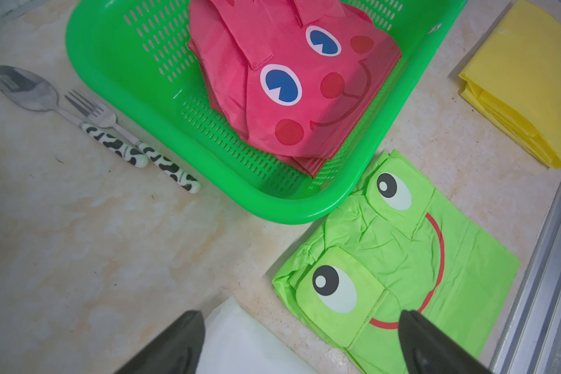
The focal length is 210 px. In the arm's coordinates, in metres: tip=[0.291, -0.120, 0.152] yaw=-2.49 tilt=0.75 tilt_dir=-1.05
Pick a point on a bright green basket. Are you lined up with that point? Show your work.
Bright green basket: at (132, 59)
Going straight down, the gripper lands at: (279, 285)
Gap right in the picture ≈ -0.144 m
Gap up in the picture ≈ 0.193 m
Picture right, in the arm's axes = (cos(yaw), sin(yaw)) = (cos(-2.49), sin(-2.49)) = (-0.795, -0.606)
Picture up, in the arm's axes = (-sin(yaw), cos(yaw)) = (0.606, -0.795)
Move = gap right · picture right + gap up · picture up = -0.144 · (-0.795, -0.606) + 0.193 · (0.606, -0.795) = (0.231, -0.066) m
Goal = tip + move = (0.291, -0.120) + (0.231, -0.066) = (0.522, -0.186) m
Length of the move = √(0.231² + (-0.066)²) = 0.240 m
Lined up (within 0.02 m)? 0.240 ≥ 0.02, so no
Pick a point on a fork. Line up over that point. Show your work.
Fork: at (93, 109)
Going straight down, the gripper lands at: (279, 285)
Gap right in the picture ≈ -0.216 m
Gap up in the picture ≈ 0.180 m
Picture right, in the arm's axes = (cos(yaw), sin(yaw)) = (cos(-2.49), sin(-2.49)) = (-0.795, -0.606)
Picture up, in the arm's axes = (-sin(yaw), cos(yaw)) = (0.606, -0.795)
Move = gap right · picture right + gap up · picture up = -0.216 · (-0.795, -0.606) + 0.180 · (0.606, -0.795) = (0.281, -0.012) m
Goal = tip + move = (0.291, -0.120) + (0.281, -0.012) = (0.572, -0.132) m
Length of the move = √(0.281² + (-0.012)²) = 0.281 m
Lined up before moving (within 0.02 m)? 0.281 ≥ 0.02, so no
